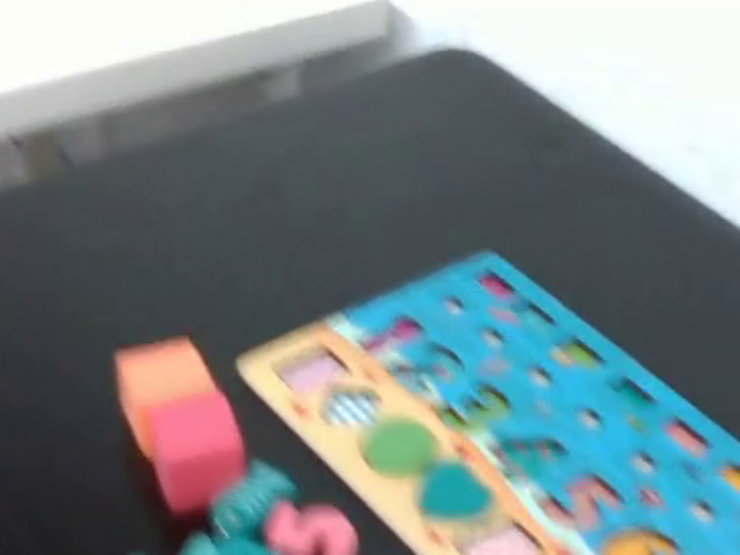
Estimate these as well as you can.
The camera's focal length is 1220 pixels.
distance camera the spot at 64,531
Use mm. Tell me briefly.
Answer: Somewhere near 531 millimeters.
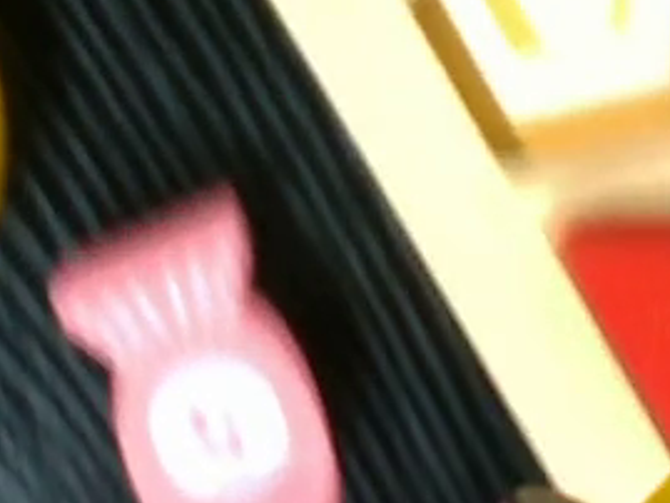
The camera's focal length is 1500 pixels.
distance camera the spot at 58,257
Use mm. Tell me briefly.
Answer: Somewhere near 178 millimeters.
